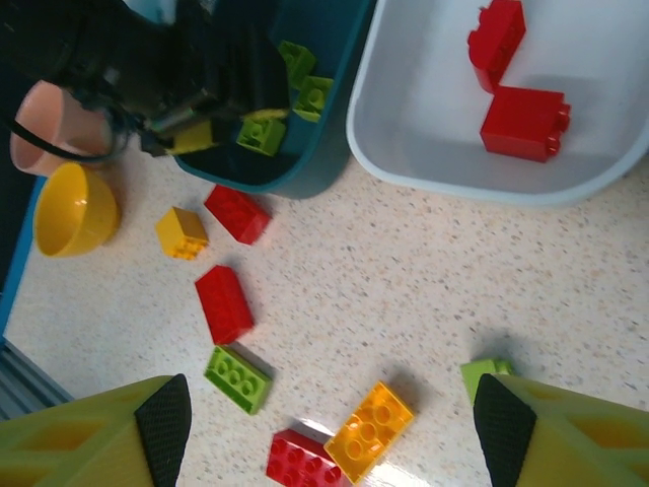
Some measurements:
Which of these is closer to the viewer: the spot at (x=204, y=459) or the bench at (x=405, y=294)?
The bench at (x=405, y=294).
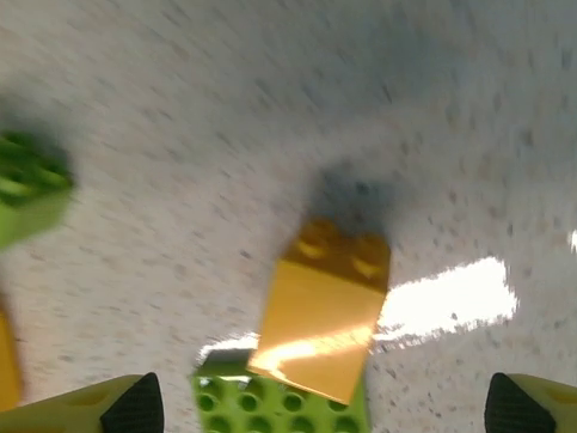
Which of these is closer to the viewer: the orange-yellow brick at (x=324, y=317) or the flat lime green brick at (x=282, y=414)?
The orange-yellow brick.
